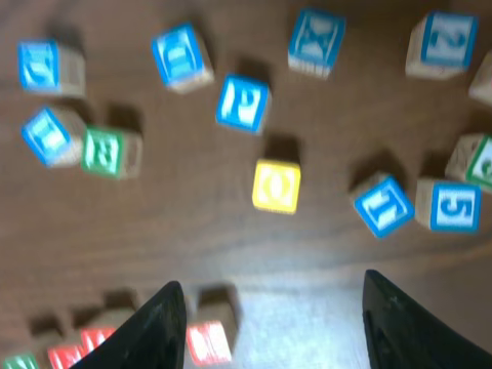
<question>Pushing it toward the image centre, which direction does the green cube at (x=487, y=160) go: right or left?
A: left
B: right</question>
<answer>A: left</answer>
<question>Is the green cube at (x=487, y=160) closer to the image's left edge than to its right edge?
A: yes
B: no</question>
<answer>B: no</answer>
